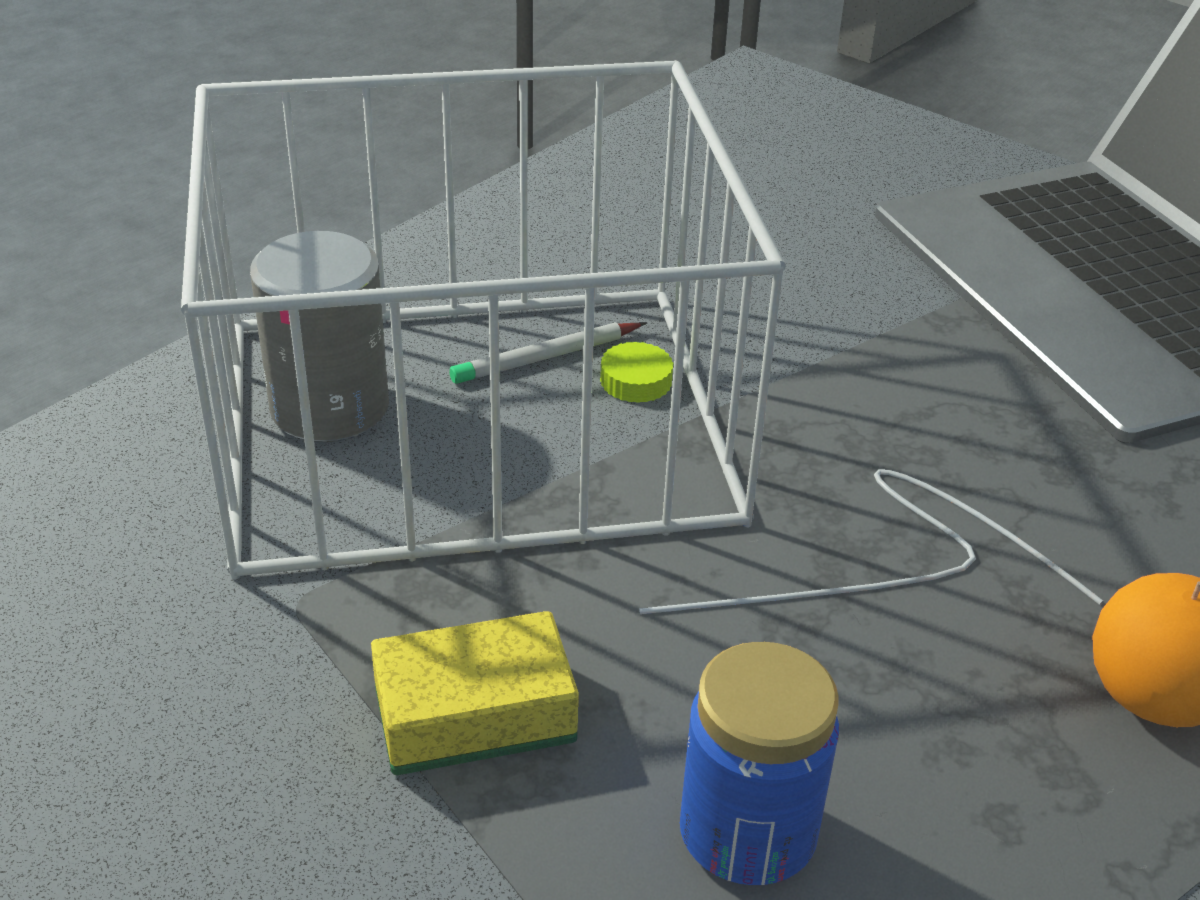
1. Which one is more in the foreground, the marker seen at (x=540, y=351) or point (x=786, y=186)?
Depth-wise, of the marker seen at (x=540, y=351) and point (x=786, y=186), the nearer is the marker seen at (x=540, y=351).
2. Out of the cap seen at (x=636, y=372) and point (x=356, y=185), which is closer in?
Looking at the cap seen at (x=636, y=372) and point (x=356, y=185), the camera sits closer to the cap seen at (x=636, y=372).
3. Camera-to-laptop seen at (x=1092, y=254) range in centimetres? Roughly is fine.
The laptop seen at (x=1092, y=254) has a depth from the camera of 108 cm.
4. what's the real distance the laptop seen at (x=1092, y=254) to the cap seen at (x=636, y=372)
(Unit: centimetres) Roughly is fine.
The 3D distance between the laptop seen at (x=1092, y=254) and the cap seen at (x=636, y=372) comes to 37 cm.
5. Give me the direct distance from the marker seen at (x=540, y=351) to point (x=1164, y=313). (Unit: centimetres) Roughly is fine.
From the marker seen at (x=540, y=351) to point (x=1164, y=313) it is 43 cm.
